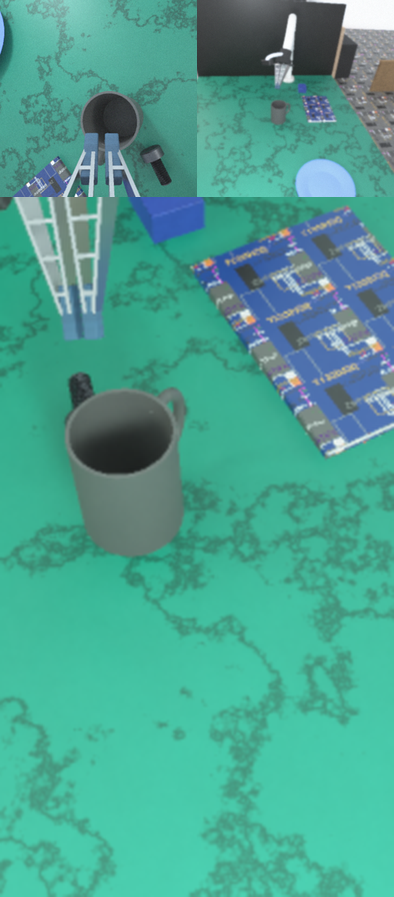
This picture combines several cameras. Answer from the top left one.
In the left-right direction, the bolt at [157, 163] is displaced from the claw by 9 cm to the right.
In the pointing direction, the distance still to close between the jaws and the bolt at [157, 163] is 7 cm.
